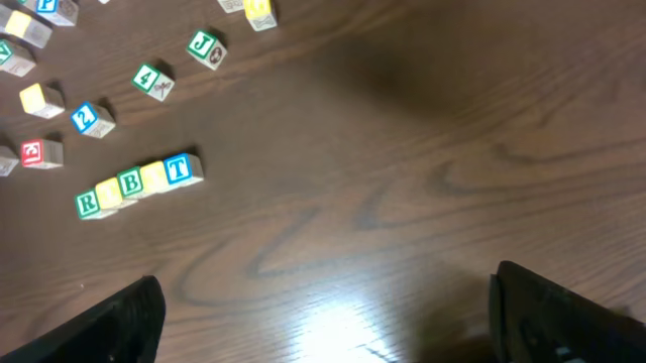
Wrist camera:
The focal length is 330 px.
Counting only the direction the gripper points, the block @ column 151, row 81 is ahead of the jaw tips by 12.9 in.
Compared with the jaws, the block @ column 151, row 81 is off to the left.
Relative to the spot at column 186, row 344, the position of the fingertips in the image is higher.
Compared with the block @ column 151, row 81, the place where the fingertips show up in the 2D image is lower.
